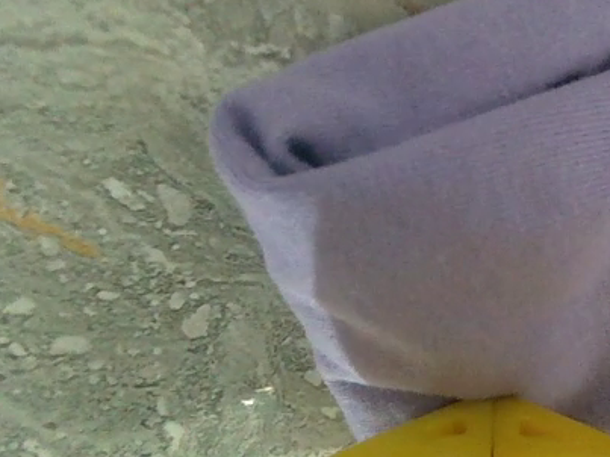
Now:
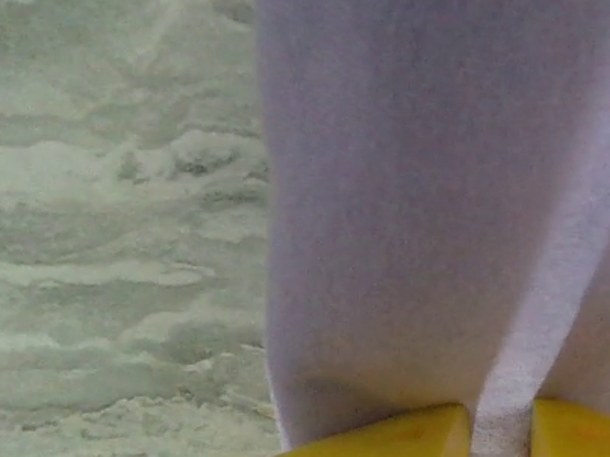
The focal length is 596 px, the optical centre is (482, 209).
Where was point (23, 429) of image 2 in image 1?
out of view
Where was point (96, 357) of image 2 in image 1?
out of view
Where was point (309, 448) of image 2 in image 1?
on the gripper
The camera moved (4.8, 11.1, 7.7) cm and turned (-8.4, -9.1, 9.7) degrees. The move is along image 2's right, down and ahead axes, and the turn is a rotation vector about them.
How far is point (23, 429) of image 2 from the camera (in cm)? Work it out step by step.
Same point in image 1: out of view, so can't triangulate
Estimated depth ≈ 7.9 cm
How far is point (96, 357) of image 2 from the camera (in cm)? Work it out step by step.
Same point in image 1: out of view, so can't triangulate
Estimated depth ≈ 7.6 cm
